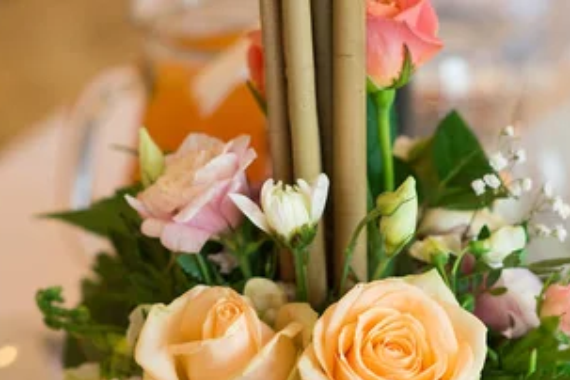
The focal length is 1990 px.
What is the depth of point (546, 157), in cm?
109.6
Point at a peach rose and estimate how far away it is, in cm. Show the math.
Pixel: (397, 354)
Edge pixels: (301, 356), (484, 354)
Apparent span = sqrt((484 - 301)^2 + (356 - 354)^2) = 183 px
True span ≈ 6.8 cm
Depth = focal length * true span / apparent span = 1990 * 6.8 / 183 = 73.9 cm
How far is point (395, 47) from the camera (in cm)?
77.2
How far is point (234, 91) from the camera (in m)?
1.06
